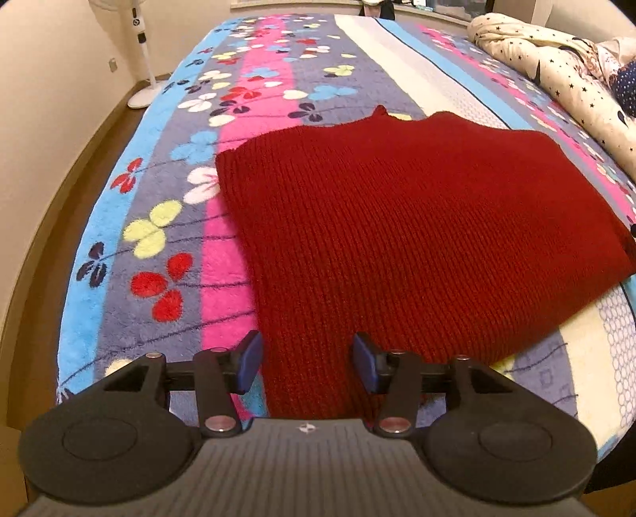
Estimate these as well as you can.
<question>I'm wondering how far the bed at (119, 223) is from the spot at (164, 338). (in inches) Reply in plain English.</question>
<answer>That's roughly 5.9 inches.</answer>
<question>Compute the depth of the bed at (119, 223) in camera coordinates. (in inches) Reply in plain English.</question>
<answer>It's roughly 10.3 inches from the lens.</answer>
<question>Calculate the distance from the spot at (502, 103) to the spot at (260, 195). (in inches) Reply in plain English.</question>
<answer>I get 25.8 inches.</answer>
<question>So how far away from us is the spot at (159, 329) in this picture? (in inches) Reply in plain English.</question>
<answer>Roughly 7.9 inches from the viewpoint.</answer>
